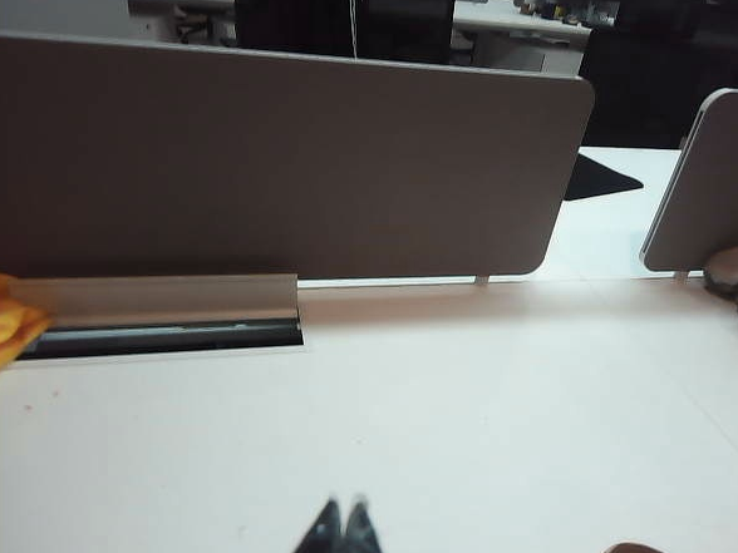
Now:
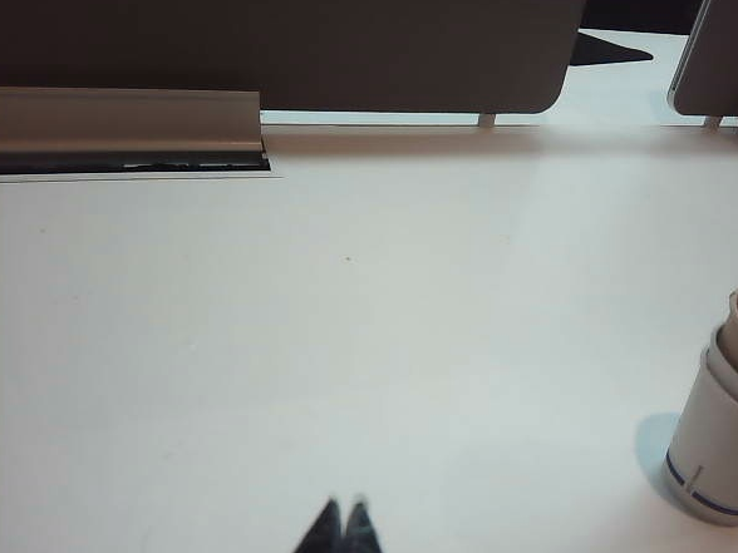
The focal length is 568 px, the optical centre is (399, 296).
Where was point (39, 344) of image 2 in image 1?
[141, 529]
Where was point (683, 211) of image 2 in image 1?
[634, 385]
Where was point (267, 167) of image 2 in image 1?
[301, 340]
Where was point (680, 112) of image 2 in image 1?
[651, 269]
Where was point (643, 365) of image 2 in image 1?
out of view
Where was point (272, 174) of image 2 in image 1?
[304, 349]
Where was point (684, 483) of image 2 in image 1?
out of view
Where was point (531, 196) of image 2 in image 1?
[510, 368]
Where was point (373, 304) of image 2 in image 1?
[376, 489]
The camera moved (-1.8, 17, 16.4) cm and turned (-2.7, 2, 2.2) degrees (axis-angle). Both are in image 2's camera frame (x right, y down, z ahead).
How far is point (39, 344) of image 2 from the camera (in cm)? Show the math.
Same point in image 1: (141, 529)
Lens distortion: small
With the camera's turn undone = (141, 529) rotated by (2.7, -2, -2.2) degrees = (130, 512)
Disparity in y = 512 - 344 = 168 px
Pixels from centre = 512 - 296 = 216 px
Depth = (focal length * move down - pixels from centre * move ahead) / disparity = (568 * 17 - 216 * 16.4) / 168 = (9656 - 3542.4) / 168 = 6113.6 / 168 = 36.4 cm
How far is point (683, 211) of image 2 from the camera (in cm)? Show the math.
Same point in image 1: (634, 385)
Lens distortion: small
With the camera's turn undone = (634, 385) rotated by (2.7, -2, -2.2) degrees = (612, 348)
Disparity in y = 348 - 211 = 137 px
Pixels from centre = 348 - 296 = 52 px
Depth = (focal length * move down - pixels from centre * move ahead) / disparity = (568 * 17 - 52 * 16.4) / 137 = (9656 - 852.8) / 137 = 8803.2 / 137 = 64.3 cm
